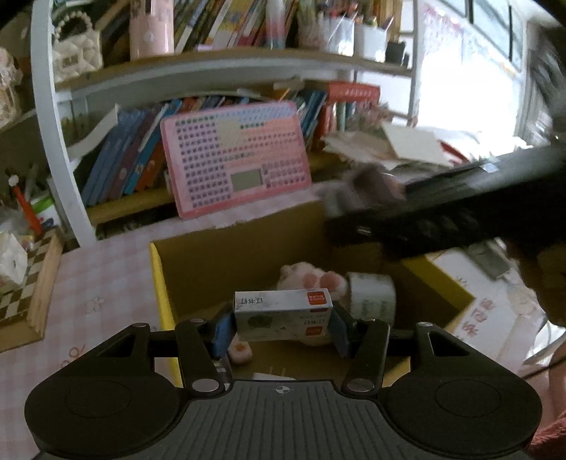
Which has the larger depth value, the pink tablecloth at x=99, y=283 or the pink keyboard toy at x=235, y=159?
the pink keyboard toy

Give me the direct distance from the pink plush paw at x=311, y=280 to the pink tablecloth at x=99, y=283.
34.7 cm

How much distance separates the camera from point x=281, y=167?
58.7 cm

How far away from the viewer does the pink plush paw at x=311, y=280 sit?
27.4 cm

